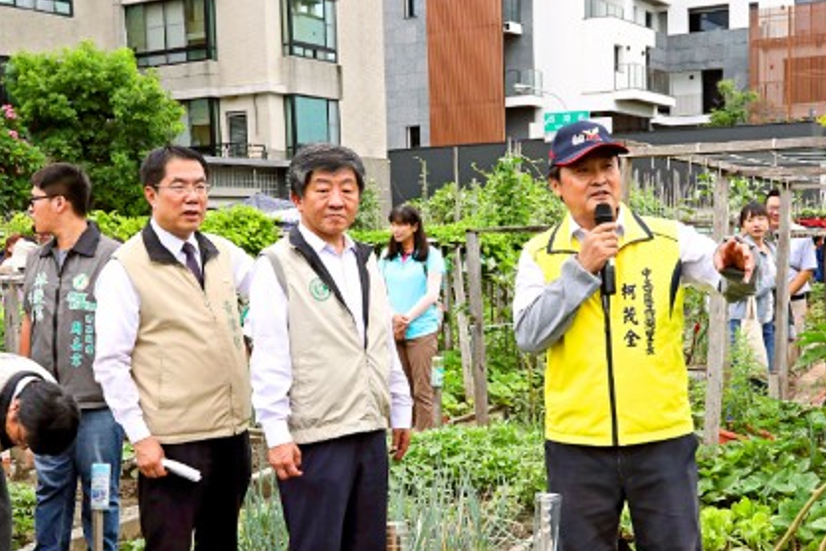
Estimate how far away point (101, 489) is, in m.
4.684
